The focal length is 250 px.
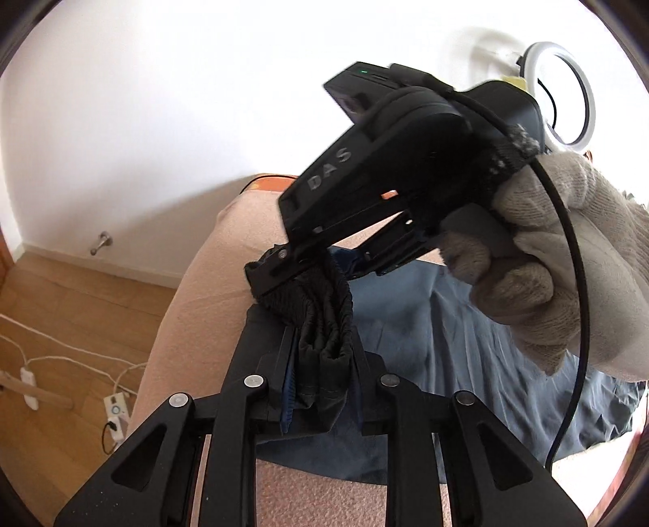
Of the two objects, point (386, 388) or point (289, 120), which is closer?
point (386, 388)

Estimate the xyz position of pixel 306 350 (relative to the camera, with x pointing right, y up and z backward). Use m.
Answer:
(-0.006, -0.033, -0.099)

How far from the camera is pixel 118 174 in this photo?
40.8 centimetres

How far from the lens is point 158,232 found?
518 mm

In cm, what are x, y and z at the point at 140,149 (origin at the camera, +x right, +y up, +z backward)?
(-38.0, 25.6, -38.1)

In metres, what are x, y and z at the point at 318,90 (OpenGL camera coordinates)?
(-0.003, 0.302, -0.340)

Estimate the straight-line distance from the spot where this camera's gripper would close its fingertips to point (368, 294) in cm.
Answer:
9.4

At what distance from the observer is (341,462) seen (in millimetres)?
113

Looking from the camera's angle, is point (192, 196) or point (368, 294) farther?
point (192, 196)

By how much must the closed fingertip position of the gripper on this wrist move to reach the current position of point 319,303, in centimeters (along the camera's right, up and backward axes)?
(0.0, 1.8, 0.5)

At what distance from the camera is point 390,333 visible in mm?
182

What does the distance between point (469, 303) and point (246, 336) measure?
22.1cm

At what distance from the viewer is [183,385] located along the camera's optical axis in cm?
13.5

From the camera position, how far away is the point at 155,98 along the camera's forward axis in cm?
31.4

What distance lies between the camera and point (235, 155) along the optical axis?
1.354 feet

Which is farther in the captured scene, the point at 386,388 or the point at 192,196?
the point at 192,196

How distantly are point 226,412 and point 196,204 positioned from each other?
51.6 centimetres

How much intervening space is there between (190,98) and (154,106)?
86 millimetres

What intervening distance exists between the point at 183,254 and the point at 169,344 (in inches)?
18.77

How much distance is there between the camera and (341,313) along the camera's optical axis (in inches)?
4.55

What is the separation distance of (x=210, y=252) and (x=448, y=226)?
0.226 meters

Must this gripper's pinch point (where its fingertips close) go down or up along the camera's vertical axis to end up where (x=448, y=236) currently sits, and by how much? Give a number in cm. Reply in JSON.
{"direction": "up", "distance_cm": 4.8}

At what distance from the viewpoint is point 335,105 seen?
357mm

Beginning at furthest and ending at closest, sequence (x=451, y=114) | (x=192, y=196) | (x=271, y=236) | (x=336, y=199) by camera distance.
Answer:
(x=192, y=196)
(x=271, y=236)
(x=336, y=199)
(x=451, y=114)

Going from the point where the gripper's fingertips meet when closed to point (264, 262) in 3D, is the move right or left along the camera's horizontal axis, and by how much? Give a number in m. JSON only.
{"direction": "left", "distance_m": 0.032}

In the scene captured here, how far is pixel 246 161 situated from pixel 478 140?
438 mm

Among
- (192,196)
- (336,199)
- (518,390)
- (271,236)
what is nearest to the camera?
(336,199)
